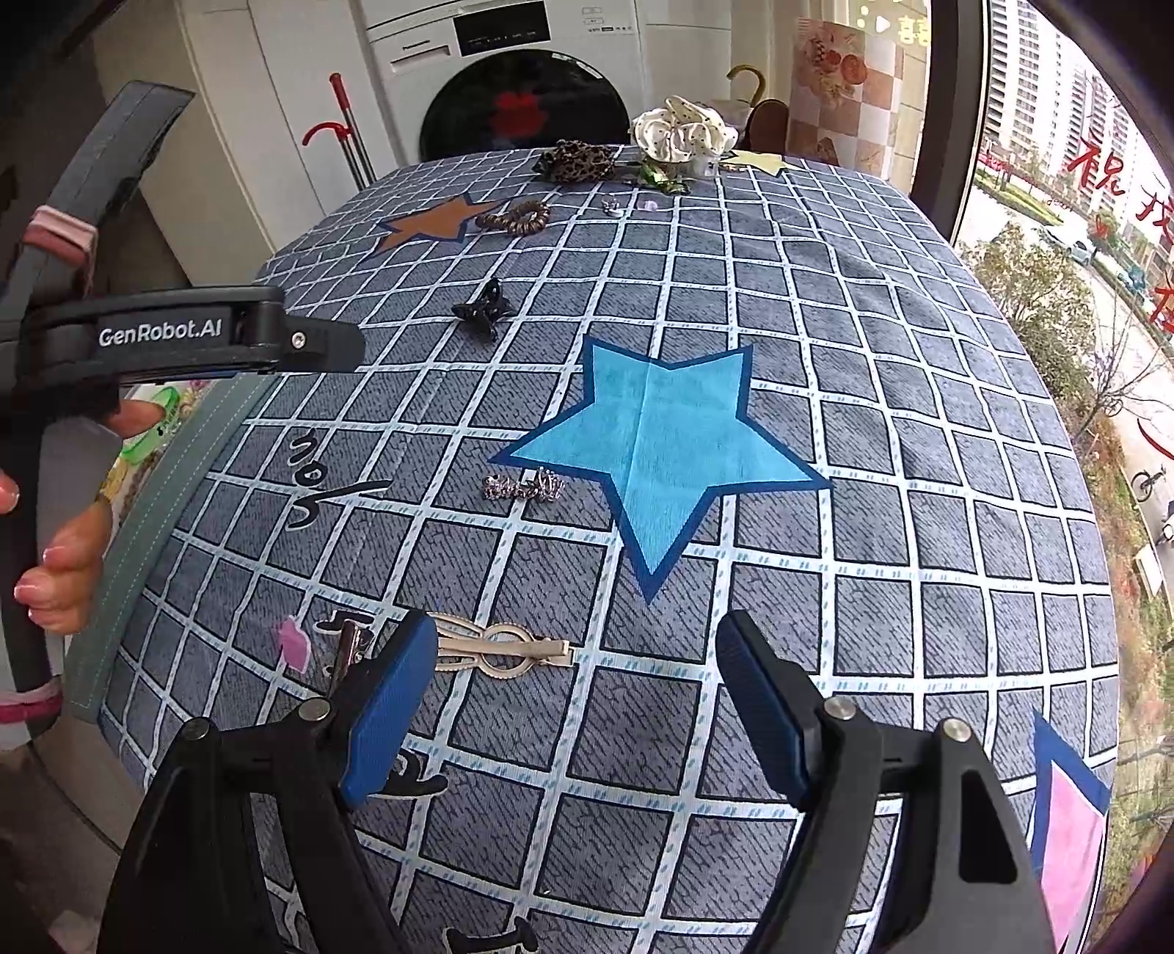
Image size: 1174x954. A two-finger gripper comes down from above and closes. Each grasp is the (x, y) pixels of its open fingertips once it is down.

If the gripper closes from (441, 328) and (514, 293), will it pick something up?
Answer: Yes

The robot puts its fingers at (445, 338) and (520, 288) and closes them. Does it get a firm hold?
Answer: Yes

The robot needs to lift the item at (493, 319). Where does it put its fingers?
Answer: [[458, 332], [514, 295]]

